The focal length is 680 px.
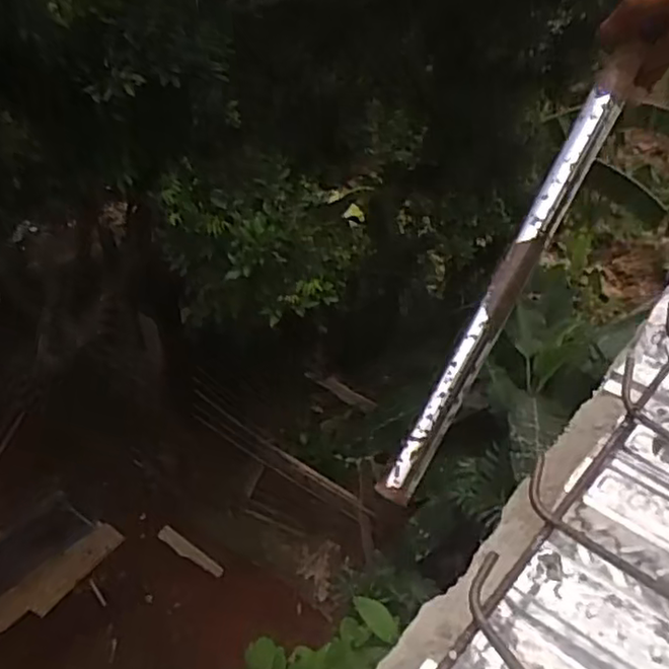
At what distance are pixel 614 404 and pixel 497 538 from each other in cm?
24.5

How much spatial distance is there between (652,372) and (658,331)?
0.180 ft

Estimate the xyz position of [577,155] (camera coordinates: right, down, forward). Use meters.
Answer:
(0.177, -0.130, 0.495)

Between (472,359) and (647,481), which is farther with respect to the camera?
(647,481)

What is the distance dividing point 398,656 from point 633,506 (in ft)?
0.810

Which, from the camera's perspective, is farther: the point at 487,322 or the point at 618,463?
the point at 618,463

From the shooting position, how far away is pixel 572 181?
0.492m

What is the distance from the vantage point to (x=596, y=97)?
0.493 metres

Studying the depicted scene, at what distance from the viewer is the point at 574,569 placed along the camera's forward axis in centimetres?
60.1

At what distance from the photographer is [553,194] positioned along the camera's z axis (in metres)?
0.491

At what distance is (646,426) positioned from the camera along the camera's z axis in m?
0.670

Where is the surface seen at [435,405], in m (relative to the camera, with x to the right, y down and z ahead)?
(0.071, 0.051, 0.481)

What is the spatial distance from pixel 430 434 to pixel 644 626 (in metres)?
0.265

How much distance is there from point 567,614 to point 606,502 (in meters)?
0.105

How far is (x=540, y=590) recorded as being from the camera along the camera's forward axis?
594mm

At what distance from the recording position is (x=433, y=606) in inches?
23.08

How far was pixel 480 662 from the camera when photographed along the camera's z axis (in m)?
0.528

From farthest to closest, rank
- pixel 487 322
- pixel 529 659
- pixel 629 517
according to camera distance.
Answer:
pixel 629 517 → pixel 529 659 → pixel 487 322

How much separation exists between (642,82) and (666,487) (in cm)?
35.9

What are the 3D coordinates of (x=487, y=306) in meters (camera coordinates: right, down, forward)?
(0.110, -0.020, 0.487)

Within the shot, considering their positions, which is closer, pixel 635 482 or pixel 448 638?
pixel 448 638

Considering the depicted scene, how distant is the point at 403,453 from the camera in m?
0.479

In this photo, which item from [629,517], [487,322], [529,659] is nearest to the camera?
[487,322]
